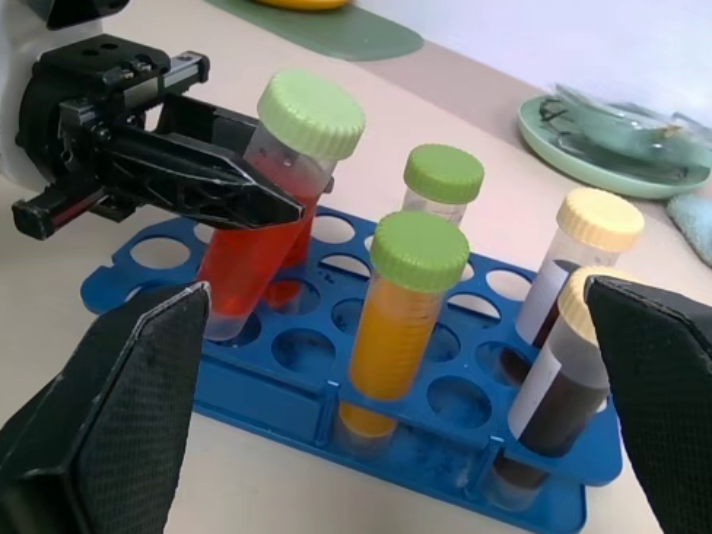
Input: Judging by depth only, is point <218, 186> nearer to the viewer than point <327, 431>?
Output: Yes
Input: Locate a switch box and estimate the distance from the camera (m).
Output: The camera can't see the switch box from here.
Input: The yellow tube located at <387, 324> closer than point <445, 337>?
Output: Yes
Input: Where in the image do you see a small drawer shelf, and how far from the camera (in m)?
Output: There isn't a small drawer shelf in this view.
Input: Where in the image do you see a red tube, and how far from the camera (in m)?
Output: <241, 270>, 0.220 metres
